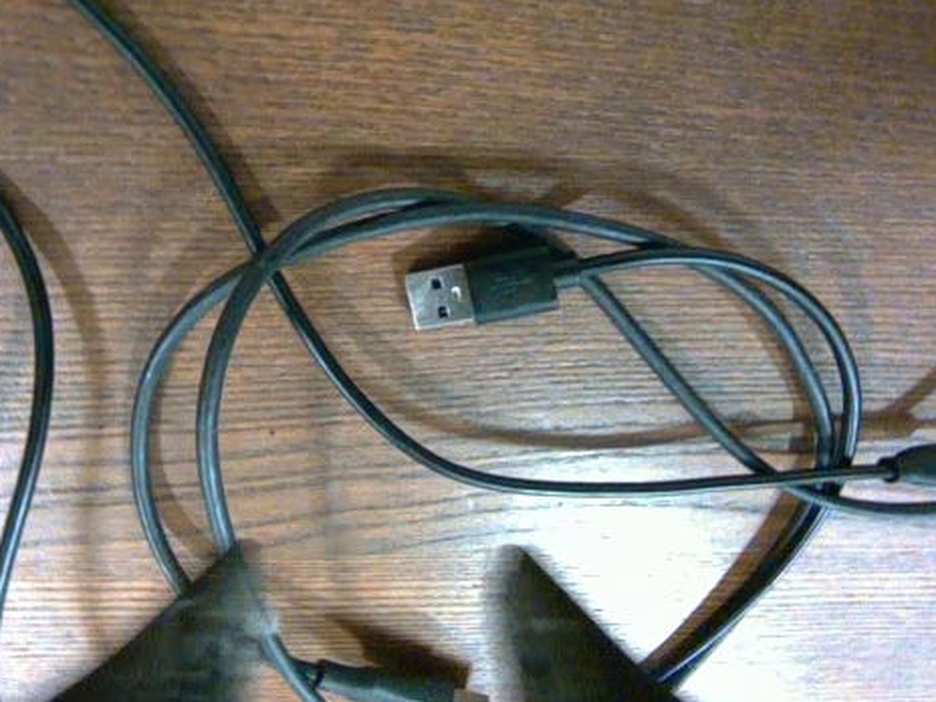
Q: Set the gripper width for the black USB plug at <485, 291>: how wide is it?
A: ~1.2 centimeters
Q: What's the physical length of the black USB plug at <485, 291>?
A: ~3.0 centimeters
